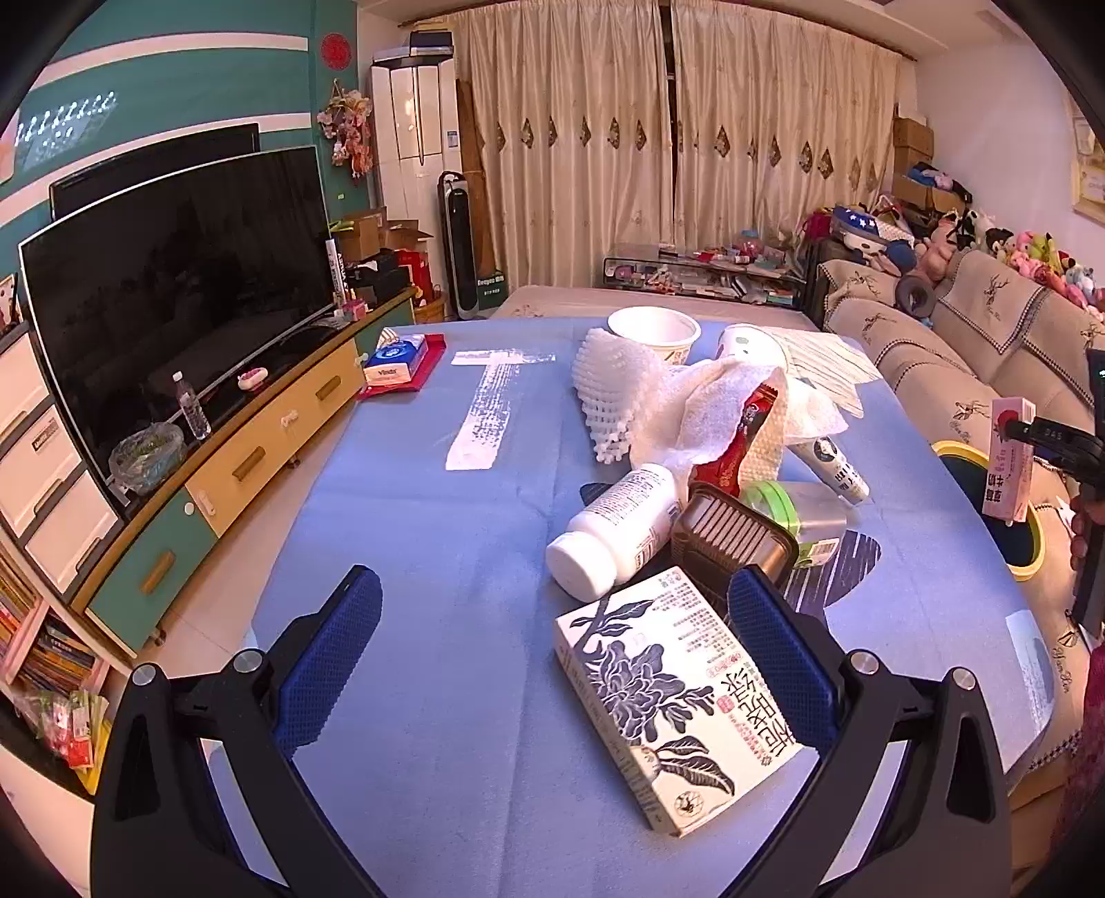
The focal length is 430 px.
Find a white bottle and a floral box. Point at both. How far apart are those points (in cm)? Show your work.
White bottle: at (623, 528), depth: about 22.1 cm
Floral box: at (681, 706), depth: about 15.5 cm
Difference across the image: about 7.2 cm
Depth difference = 22.1 - 15.5 = 6.6 cm
Straight-line distance = sqrt(difference across the image^2 + depth difference^2) = sqrt(7.2^2 + 6.6^2) = 9.8 cm
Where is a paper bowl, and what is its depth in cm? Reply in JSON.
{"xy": [669, 331], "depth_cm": 43.2}
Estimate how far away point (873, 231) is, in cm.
153.0
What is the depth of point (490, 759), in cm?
16.4
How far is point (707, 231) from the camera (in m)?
2.46
